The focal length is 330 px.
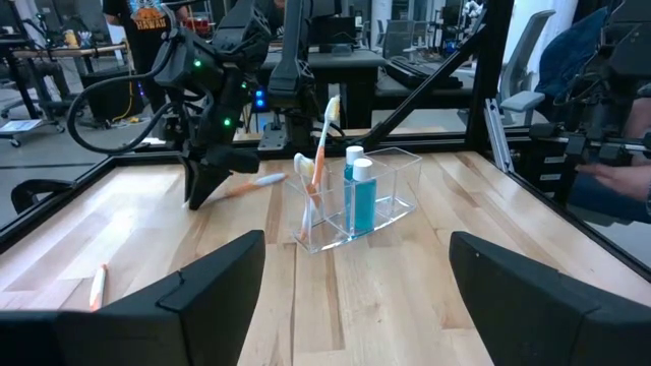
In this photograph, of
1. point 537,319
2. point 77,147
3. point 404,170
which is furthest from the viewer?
point 77,147

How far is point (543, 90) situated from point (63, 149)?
12.817ft

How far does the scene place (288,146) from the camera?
0.657 m

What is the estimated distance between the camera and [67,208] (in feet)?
1.606

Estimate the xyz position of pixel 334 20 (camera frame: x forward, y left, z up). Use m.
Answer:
(1.076, -0.019, 0.543)

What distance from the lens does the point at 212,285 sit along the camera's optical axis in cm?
7.0

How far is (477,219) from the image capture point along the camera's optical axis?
445 mm

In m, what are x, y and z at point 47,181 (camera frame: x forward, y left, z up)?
(0.496, 0.428, 0.007)

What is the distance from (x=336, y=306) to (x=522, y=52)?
2324mm

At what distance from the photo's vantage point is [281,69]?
57.8 cm

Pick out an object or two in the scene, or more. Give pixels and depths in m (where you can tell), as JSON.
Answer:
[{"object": "clear plastic holder", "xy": [356, 198]}, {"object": "orange-and-white toothbrush", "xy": [255, 183], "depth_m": 0.554}]

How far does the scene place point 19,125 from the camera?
3.469 meters

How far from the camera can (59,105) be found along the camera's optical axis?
3.605 meters

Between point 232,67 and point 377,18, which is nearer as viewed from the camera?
point 232,67

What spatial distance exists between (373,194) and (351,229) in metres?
0.052

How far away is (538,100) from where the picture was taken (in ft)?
4.596

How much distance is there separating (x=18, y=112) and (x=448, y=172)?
4.921 m

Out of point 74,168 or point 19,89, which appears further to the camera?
point 19,89
